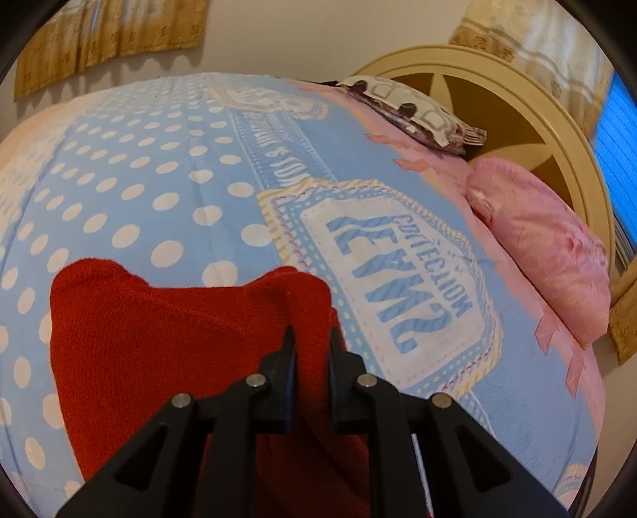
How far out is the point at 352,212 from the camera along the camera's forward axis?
0.960ft

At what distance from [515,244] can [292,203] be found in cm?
45.9

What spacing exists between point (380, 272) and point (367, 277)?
19 millimetres

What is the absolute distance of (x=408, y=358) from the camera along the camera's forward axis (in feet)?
0.649

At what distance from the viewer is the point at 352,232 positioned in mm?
271

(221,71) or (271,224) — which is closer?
(271,224)

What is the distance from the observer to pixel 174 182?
0.240 m

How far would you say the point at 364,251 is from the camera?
0.259m

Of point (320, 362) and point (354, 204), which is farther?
point (354, 204)

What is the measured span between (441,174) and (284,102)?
437mm

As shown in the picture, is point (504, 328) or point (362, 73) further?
point (362, 73)

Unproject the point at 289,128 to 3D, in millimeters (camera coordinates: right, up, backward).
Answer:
(-42, 272, -403)

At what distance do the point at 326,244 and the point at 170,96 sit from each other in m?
0.603

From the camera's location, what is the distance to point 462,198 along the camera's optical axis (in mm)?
462

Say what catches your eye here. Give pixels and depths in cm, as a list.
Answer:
- red knit garment (167,339): 11.6 cm
- bed (159,159): 25.9 cm

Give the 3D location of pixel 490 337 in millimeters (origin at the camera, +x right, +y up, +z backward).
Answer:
(228, -83, -239)

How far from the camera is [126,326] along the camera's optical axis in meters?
0.107

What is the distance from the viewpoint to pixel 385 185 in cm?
37.1
